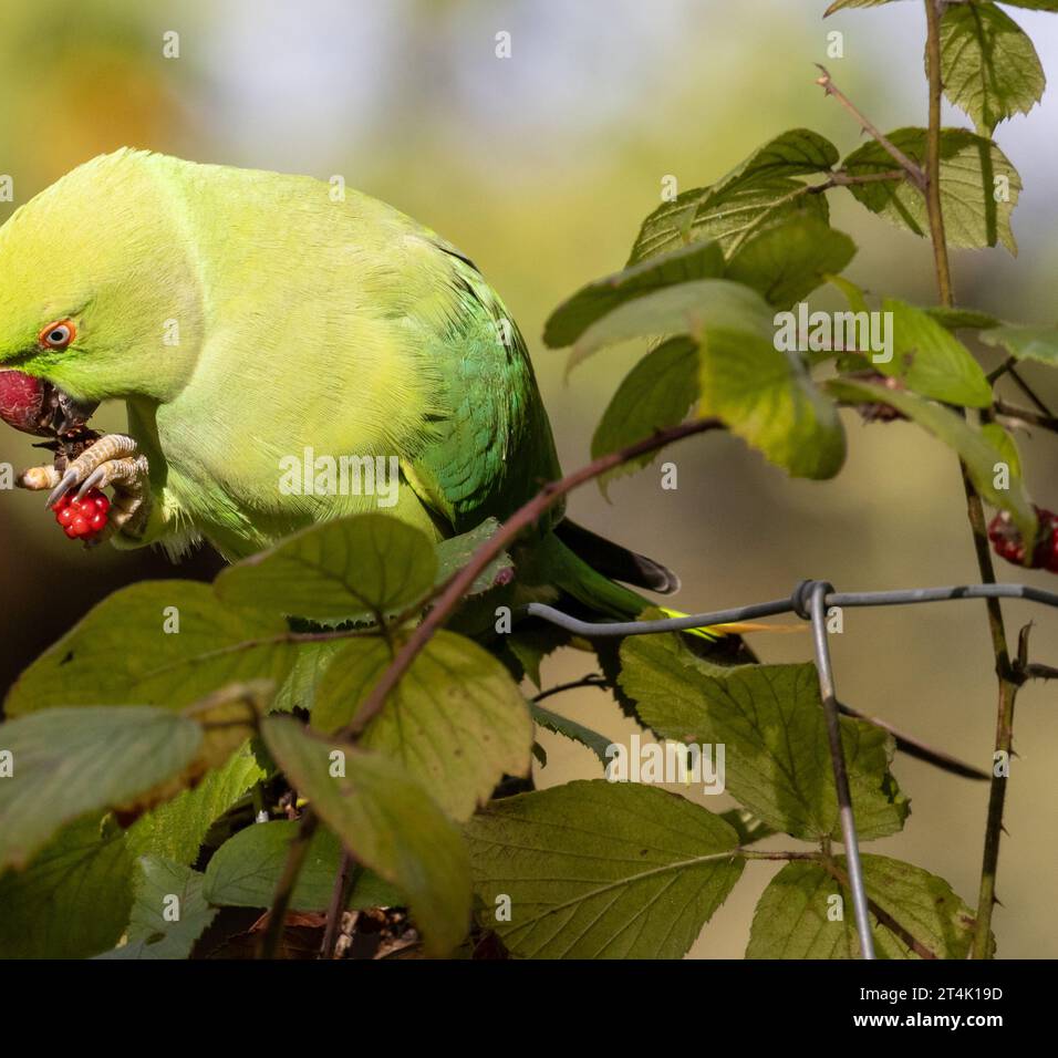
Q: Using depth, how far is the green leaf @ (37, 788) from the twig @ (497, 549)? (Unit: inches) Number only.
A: 3.7
